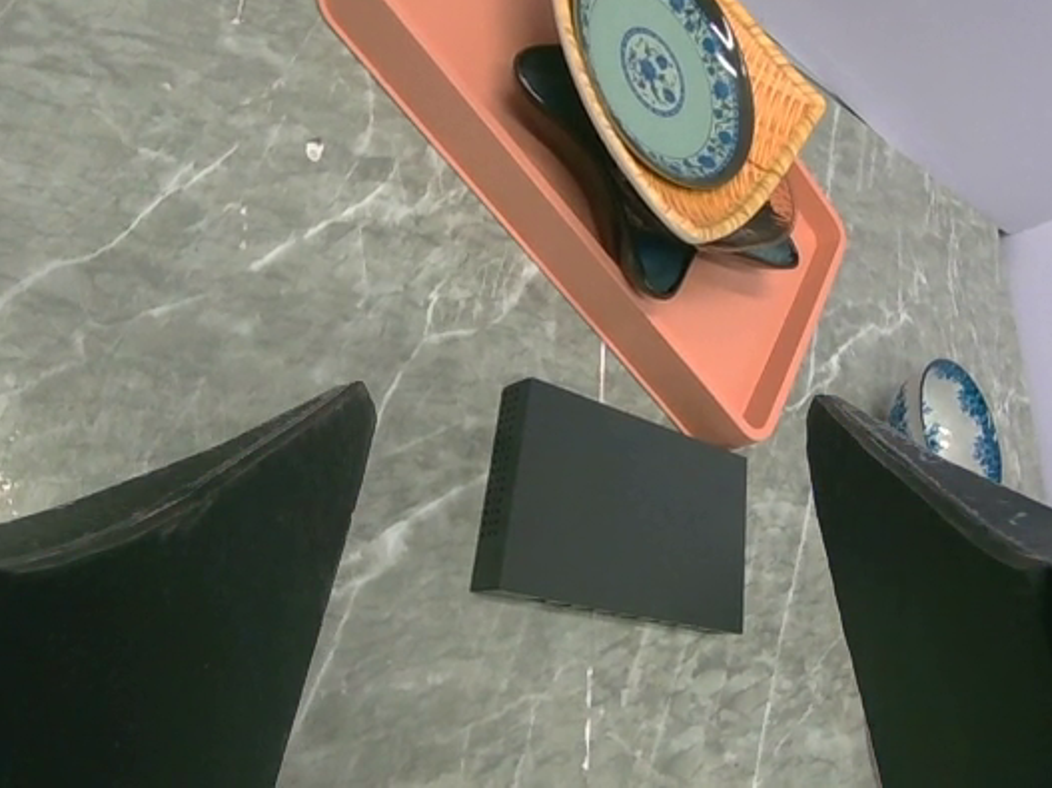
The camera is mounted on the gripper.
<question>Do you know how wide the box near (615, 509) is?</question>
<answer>The real-world width of the box near (615, 509) is close to 0.10 m.</answer>
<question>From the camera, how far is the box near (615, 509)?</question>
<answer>The z-distance from the camera to the box near (615, 509) is 0.39 m.</answer>
